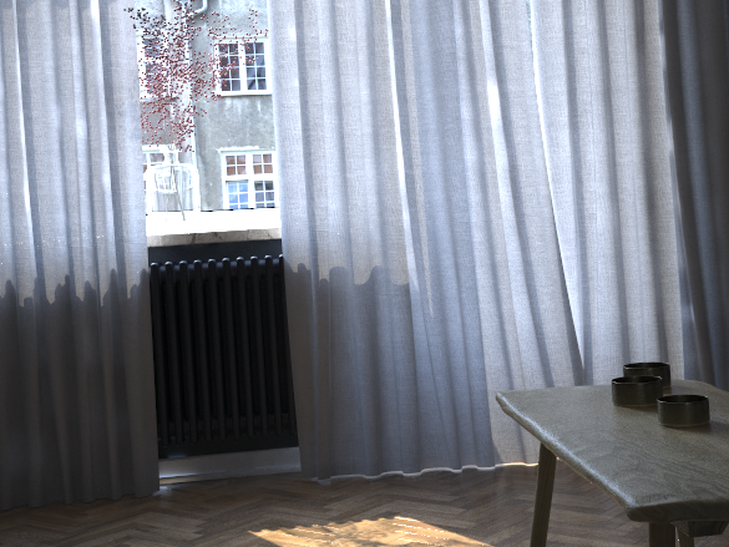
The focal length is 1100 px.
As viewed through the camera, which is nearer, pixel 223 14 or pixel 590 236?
pixel 590 236

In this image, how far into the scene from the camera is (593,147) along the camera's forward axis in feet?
12.1

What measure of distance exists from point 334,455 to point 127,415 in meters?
0.68

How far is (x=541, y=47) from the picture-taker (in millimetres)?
3688

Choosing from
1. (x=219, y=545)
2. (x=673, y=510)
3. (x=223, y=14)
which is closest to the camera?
(x=673, y=510)

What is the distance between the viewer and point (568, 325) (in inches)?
146

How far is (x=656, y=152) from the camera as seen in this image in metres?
3.69

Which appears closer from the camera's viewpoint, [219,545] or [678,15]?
[219,545]

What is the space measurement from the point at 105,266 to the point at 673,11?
81.4 inches

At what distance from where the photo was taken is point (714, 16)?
3684mm

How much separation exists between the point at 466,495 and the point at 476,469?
343mm

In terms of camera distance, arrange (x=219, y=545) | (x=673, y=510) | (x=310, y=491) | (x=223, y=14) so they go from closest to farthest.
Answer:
(x=673, y=510) → (x=219, y=545) → (x=310, y=491) → (x=223, y=14)

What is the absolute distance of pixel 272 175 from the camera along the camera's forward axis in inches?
159

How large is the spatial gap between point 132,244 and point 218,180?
0.53 metres

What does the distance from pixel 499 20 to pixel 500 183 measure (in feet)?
1.79

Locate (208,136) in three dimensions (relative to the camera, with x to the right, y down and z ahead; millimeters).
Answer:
(-561, -496, 4013)

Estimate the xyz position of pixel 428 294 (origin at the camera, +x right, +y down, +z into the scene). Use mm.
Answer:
(210, 69, 3634)

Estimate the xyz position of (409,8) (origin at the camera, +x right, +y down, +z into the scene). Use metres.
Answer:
(0.15, -0.88, 3.62)

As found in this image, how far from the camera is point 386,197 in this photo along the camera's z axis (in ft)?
11.9

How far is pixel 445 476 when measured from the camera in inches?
141

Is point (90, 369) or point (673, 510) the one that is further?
point (90, 369)

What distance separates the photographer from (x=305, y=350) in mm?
3677

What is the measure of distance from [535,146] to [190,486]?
1.61 meters
